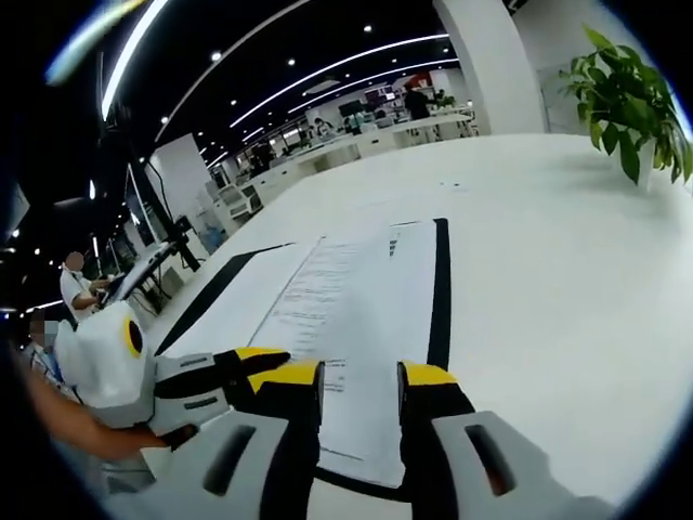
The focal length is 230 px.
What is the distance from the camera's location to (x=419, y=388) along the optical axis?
0.08m

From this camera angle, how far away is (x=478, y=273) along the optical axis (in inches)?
7.99

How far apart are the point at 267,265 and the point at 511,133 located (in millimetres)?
2734

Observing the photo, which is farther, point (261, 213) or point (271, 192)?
point (271, 192)

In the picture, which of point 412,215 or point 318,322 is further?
point 412,215

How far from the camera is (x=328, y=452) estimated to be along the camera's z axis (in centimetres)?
10.8

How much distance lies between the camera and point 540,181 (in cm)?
29.9

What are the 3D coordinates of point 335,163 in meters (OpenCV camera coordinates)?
(-0.318, -1.591, 3.266)

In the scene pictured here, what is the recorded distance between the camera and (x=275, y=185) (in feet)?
8.30

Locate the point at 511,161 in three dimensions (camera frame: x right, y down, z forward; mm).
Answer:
(375, -251, 415)

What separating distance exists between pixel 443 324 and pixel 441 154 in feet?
2.08

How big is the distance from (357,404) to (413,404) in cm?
7.5

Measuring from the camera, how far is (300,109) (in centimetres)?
498.6

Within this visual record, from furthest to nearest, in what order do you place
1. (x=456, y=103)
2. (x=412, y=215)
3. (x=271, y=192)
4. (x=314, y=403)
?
(x=456, y=103) → (x=271, y=192) → (x=412, y=215) → (x=314, y=403)

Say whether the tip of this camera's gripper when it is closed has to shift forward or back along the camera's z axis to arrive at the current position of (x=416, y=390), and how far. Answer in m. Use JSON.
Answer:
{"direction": "back", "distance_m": 0.044}

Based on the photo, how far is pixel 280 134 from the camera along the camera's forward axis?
513.2 cm

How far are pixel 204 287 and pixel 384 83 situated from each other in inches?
264.44

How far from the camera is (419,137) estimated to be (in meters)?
3.85

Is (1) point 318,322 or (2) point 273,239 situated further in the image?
(2) point 273,239

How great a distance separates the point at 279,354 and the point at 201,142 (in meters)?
6.29

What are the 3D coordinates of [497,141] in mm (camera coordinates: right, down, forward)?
(506, -446, 612)

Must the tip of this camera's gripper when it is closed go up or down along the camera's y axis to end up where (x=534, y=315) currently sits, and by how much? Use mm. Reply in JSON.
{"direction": "up", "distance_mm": 22}

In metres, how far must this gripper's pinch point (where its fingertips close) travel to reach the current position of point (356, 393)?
0.03

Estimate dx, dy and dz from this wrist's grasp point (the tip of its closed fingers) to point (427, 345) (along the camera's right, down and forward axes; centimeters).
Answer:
(4.9, -0.3, 3.2)

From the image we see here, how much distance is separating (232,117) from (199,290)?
5942 millimetres

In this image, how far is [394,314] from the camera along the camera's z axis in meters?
0.19

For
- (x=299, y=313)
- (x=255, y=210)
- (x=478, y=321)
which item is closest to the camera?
(x=478, y=321)
